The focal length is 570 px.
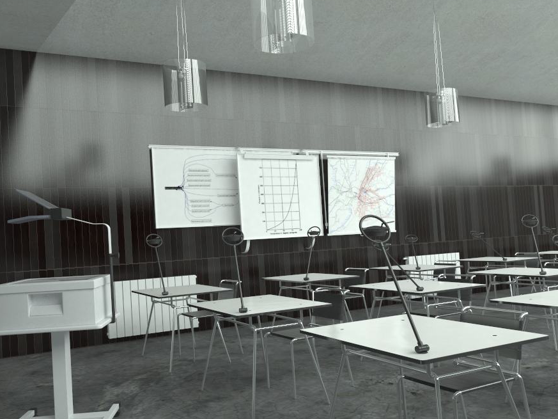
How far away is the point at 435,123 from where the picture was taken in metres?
6.33

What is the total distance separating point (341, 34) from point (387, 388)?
15.0ft

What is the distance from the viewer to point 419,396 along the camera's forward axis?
12.4 ft

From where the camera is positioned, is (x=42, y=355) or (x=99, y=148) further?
(x=99, y=148)

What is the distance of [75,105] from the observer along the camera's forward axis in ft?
21.0

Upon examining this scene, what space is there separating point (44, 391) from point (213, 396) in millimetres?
1429

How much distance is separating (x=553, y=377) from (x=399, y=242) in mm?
4443

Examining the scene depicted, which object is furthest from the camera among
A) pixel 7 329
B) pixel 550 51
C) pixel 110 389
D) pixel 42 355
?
pixel 550 51

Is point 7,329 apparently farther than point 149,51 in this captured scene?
No

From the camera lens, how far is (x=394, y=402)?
12.2 feet

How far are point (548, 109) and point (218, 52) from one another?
21.9 feet

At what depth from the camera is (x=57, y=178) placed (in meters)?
6.21

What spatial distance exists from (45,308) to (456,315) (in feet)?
17.2

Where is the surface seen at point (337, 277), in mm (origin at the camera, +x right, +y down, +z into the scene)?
(597, 703, 5806)

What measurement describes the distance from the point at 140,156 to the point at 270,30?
384cm

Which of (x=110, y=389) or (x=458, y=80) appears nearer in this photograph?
(x=110, y=389)

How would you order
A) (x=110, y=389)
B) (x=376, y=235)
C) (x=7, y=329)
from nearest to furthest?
(x=376, y=235) < (x=7, y=329) < (x=110, y=389)

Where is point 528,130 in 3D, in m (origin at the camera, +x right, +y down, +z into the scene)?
(4.46, -1.41, 10.09)

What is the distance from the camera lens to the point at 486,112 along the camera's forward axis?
960 centimetres

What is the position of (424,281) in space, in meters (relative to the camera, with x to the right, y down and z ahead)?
(1.26, 0.63, 4.92)

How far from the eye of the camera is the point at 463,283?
181 inches

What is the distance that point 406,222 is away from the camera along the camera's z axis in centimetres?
854

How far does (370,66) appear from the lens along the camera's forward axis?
7921 millimetres
